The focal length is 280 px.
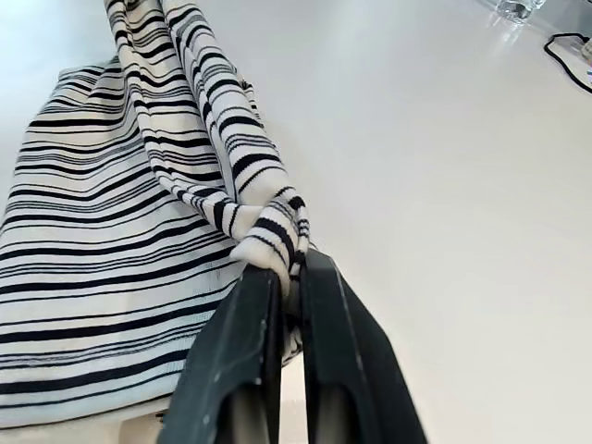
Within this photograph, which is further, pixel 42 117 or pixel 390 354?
pixel 42 117

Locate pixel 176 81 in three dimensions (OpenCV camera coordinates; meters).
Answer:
(-0.083, -0.110, 0.198)

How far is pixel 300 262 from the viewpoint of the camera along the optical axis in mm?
80

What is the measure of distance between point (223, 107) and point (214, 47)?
2.57 inches

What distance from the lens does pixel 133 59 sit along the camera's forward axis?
0.661 feet

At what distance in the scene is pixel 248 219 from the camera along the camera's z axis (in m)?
0.096

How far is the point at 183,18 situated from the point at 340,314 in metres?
0.226

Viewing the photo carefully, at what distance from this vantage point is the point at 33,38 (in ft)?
0.853

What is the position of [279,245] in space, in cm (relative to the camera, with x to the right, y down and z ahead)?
(-0.4, 0.2, 7.7)

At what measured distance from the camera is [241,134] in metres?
0.118

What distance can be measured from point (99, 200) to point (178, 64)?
4.55 inches

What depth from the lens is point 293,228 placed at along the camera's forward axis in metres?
0.085

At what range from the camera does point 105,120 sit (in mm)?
197

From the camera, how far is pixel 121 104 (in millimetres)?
205

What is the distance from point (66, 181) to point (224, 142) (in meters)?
0.114

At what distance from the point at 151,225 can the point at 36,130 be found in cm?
11.9

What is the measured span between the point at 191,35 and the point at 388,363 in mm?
215

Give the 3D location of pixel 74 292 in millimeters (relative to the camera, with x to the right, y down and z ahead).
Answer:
(-93, 23, 119)

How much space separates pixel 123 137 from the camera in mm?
188
